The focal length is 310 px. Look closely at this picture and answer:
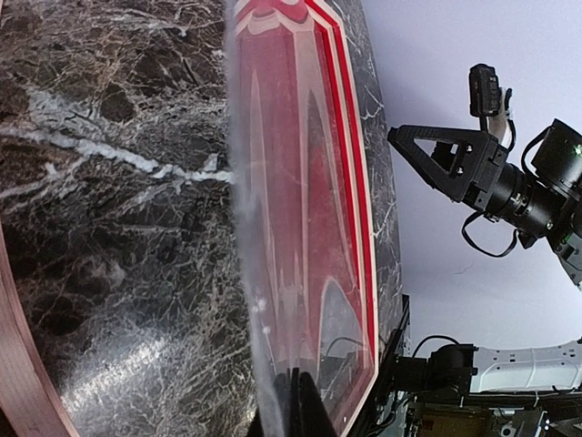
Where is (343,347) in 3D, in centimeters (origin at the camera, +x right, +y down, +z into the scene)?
(5.6, 12.0, 27.2)

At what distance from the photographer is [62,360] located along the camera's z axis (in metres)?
0.084

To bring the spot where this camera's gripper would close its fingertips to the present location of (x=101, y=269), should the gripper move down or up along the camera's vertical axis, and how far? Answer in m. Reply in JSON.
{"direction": "up", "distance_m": 0.035}

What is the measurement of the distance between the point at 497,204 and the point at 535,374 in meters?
0.297

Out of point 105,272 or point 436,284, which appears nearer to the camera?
point 105,272

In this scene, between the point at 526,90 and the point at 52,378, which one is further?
the point at 526,90

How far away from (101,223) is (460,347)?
0.526 metres

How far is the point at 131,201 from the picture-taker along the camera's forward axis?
0.382 ft

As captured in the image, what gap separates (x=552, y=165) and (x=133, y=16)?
35.3cm

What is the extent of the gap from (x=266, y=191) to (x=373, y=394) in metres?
0.382

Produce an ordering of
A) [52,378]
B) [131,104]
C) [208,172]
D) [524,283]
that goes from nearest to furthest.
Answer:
[52,378] < [131,104] < [208,172] < [524,283]

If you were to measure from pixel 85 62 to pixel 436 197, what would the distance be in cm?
62.1

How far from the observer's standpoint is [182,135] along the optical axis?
140 millimetres

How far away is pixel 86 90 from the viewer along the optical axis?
97mm

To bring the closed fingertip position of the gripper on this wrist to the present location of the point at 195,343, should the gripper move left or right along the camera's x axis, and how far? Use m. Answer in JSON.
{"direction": "left", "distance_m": 0.046}

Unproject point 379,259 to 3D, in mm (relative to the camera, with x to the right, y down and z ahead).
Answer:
(138, 58, 431)

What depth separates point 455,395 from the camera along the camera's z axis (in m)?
0.377

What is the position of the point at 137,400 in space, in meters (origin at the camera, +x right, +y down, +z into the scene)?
(-0.063, 0.077, 0.109)

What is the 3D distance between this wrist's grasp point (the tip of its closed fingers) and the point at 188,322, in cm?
6.6

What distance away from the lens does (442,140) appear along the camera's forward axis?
24.2 centimetres

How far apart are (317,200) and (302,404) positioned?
184mm

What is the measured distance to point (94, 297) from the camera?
0.100 meters

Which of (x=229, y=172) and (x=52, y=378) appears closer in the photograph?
(x=52, y=378)

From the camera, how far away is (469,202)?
0.246m

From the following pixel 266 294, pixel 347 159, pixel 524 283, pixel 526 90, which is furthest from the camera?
pixel 524 283

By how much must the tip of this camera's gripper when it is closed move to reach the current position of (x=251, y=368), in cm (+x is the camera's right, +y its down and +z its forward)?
(-2.2, 3.7, 8.4)

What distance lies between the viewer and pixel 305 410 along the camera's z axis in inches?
2.69
